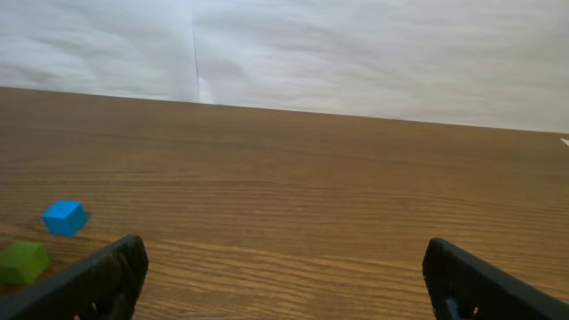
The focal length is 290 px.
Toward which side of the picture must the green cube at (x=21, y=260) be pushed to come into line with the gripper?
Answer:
Right.
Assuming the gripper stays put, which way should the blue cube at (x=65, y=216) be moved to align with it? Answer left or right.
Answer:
Right.
